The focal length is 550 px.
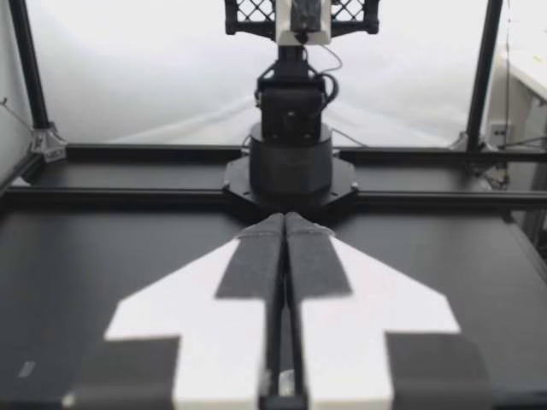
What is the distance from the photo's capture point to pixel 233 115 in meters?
1.09

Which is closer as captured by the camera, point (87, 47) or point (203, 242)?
point (203, 242)

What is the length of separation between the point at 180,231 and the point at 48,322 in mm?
211

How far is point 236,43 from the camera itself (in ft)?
3.34

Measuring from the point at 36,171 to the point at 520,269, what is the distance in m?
0.74

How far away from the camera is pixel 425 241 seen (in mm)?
708

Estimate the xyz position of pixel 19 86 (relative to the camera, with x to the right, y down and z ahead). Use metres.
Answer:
(-0.445, -0.190, 0.893)

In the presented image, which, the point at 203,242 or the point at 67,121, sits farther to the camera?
the point at 67,121

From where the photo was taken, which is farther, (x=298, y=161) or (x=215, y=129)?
(x=215, y=129)

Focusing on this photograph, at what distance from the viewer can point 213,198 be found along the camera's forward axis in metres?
0.80

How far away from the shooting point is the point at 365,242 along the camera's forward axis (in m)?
0.71

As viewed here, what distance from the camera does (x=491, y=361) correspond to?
0.52 meters

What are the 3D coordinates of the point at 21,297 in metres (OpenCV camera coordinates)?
(-0.297, 0.106, 0.601)

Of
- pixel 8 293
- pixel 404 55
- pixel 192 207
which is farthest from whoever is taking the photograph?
pixel 404 55

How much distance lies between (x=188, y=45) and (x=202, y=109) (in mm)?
129

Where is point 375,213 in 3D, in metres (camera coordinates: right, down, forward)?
(0.120, 0.017, 0.770)

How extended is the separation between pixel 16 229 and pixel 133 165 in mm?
232

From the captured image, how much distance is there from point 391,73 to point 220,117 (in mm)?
343

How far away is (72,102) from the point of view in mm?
1010

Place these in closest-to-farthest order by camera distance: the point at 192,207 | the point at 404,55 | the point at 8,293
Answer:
the point at 8,293 → the point at 192,207 → the point at 404,55

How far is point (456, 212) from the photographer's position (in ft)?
2.54

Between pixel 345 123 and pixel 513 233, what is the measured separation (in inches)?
17.47

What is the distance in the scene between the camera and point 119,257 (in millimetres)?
673
